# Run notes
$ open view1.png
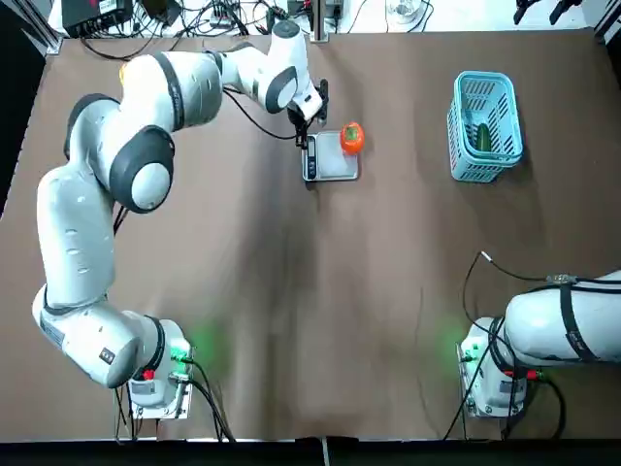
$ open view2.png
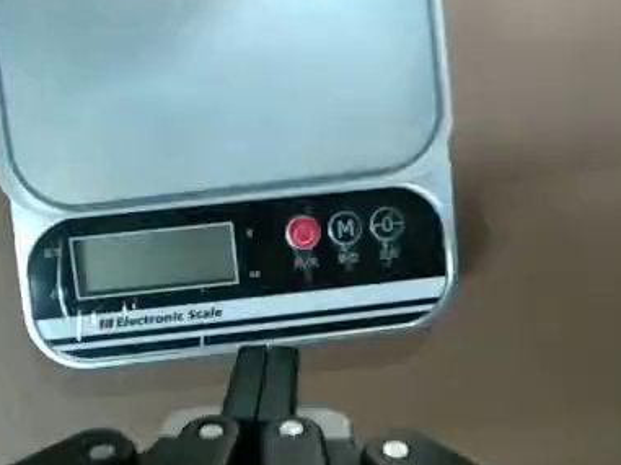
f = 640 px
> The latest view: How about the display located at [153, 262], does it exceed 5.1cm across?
No.
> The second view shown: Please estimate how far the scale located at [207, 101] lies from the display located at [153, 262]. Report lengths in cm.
5.8cm.
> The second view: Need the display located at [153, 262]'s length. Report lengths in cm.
5.4cm.
